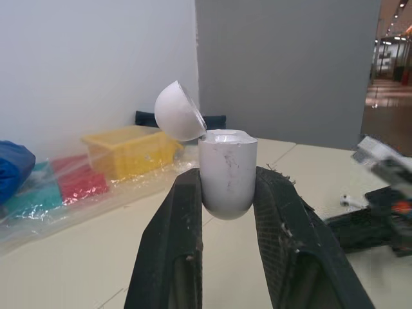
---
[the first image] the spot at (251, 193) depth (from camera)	8.7 cm
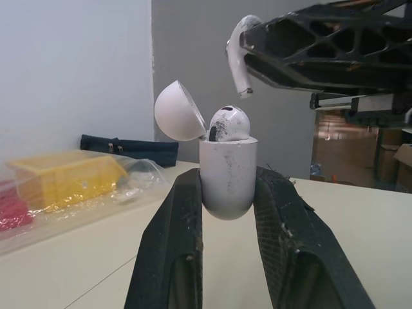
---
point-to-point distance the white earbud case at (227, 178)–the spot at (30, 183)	47.4 cm
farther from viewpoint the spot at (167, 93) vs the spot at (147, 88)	the spot at (147, 88)
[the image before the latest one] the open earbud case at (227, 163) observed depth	8.2 cm
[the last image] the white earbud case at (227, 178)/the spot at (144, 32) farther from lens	the spot at (144, 32)
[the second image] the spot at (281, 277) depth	6.3 cm
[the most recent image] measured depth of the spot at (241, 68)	8.4 cm
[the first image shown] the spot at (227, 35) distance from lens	83.2 cm
